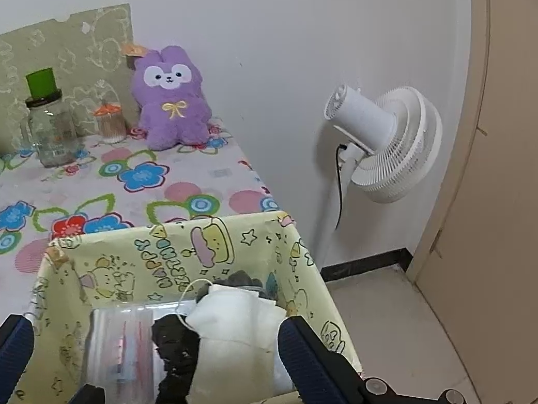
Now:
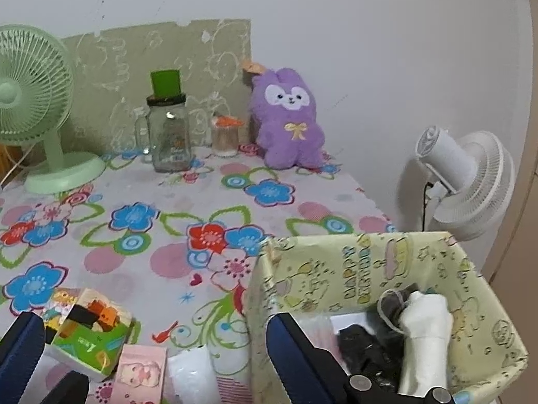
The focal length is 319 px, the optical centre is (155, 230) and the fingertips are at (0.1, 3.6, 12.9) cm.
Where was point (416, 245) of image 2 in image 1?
[233, 230]
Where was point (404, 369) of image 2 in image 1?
[195, 370]
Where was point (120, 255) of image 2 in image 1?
out of view
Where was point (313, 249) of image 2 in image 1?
[101, 245]
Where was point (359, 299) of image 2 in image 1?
[180, 288]
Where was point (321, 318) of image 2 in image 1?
[134, 309]
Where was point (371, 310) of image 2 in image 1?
[196, 298]
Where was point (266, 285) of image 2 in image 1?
[33, 284]
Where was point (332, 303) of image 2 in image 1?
[149, 293]
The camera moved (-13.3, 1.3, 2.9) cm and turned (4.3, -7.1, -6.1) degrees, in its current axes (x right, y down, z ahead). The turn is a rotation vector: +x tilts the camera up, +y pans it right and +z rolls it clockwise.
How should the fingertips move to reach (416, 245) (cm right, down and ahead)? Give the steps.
Same point in image 1: (233, 230)
Lens distortion: too large to triangulate
Estimated depth: about 20.5 cm
Right of the camera: about 22.4 cm
Down from the camera: about 1.3 cm
Offset = (right, down, depth) - fingertips = (22.4, 1.3, 20.5) - (0.1, 3.6, 12.9) = (22.3, -2.3, 7.6) cm
Between the fingers? no
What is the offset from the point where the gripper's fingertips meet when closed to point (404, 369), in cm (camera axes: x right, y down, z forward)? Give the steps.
Same point in image 1: (195, 370)
Lens distortion: too large to triangulate
Estimated depth: about 15.6 cm
Right of the camera: about 17.5 cm
Down from the camera: about 9.7 cm
Offset = (right, down, depth) - fingertips = (17.5, 9.7, 15.6) - (0.1, 3.6, 12.9) = (17.4, 6.1, 2.7) cm
Between the fingers? no
